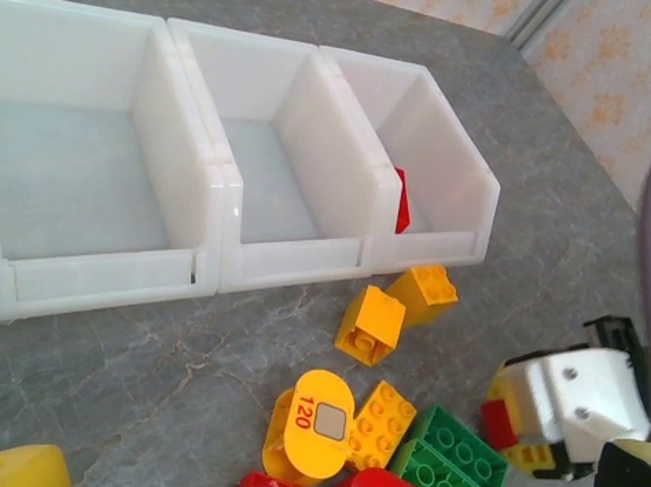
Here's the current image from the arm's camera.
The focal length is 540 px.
Which side of the photo is the green plastic brick @ (436, 427) on, right or left?
right
To make more packing room between the gripper and the green plastic brick @ (436, 427), which direction should the green plastic brick @ (436, 427) be pushed, as seen from the camera, right or left?
right
